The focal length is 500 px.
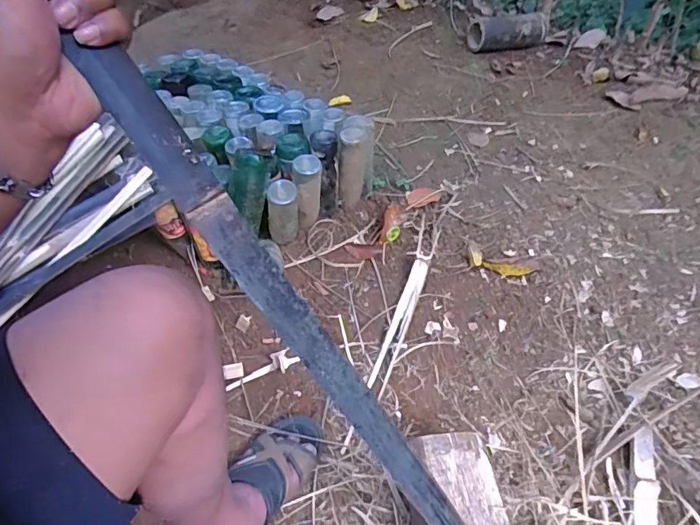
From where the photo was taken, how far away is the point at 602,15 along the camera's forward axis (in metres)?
2.382

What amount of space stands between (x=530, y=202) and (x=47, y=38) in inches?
43.38

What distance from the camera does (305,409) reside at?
0.848 m

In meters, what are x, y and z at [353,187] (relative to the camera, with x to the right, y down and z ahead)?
(0.007, -0.167, 1.114)

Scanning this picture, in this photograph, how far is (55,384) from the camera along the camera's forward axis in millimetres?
386

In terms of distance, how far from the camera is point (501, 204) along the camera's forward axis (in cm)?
119.1

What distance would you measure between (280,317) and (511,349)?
25.73 inches

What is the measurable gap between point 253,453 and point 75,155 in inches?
26.79

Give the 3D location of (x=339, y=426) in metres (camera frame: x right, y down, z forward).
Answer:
(-0.018, 0.278, 0.834)

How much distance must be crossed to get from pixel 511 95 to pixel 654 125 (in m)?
0.398

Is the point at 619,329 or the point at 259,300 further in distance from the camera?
the point at 619,329

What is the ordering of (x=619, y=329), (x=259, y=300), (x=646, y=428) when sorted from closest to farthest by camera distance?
1. (x=259, y=300)
2. (x=646, y=428)
3. (x=619, y=329)

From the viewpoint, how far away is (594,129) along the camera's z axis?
1.395m

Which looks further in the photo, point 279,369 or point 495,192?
point 495,192

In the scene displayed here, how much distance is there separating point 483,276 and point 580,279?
196 mm

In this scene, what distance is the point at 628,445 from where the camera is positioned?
2.587ft

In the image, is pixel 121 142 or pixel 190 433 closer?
pixel 190 433

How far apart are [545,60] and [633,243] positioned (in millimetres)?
913

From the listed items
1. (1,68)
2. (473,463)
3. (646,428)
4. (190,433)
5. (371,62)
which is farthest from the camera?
(371,62)

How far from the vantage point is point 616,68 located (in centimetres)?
165.1

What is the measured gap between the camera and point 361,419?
44.6 cm

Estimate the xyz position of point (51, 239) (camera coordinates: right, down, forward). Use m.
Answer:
(-0.545, -0.041, 0.888)

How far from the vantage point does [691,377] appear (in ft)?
2.891
